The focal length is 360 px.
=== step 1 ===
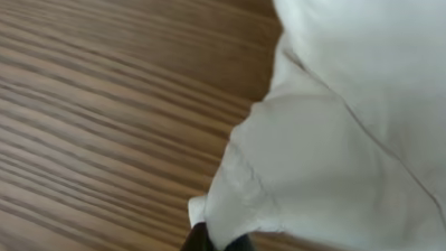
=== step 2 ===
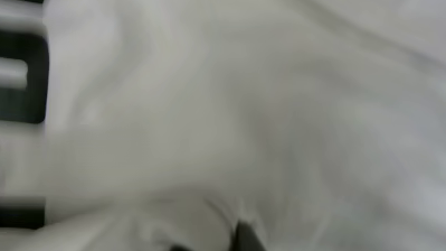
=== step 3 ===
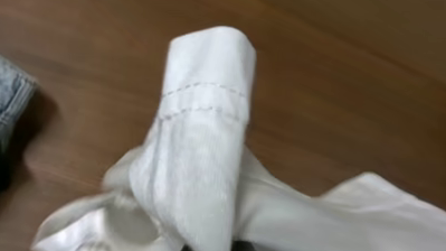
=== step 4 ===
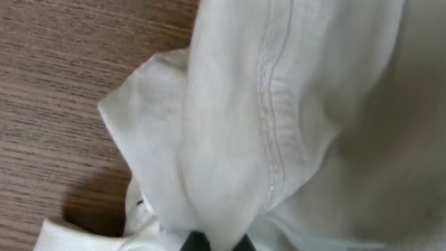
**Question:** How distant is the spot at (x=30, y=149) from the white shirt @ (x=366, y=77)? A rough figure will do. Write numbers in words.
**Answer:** Eleven centimetres

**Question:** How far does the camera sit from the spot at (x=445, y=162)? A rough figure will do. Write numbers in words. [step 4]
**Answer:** Eleven centimetres

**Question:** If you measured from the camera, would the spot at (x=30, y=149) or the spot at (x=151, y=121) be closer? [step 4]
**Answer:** The spot at (x=151, y=121)

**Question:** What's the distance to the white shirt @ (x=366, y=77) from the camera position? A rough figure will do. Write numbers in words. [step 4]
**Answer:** Eleven centimetres

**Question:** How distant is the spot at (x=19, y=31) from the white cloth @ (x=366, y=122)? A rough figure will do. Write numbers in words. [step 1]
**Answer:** Seventeen centimetres

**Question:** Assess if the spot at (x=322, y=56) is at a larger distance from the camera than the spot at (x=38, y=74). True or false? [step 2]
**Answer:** True

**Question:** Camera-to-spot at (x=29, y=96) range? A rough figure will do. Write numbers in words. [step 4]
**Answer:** Twelve centimetres

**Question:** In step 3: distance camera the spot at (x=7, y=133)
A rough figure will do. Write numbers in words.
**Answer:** Thirty-eight centimetres

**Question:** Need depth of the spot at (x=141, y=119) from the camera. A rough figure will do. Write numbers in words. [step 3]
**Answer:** Forty-eight centimetres

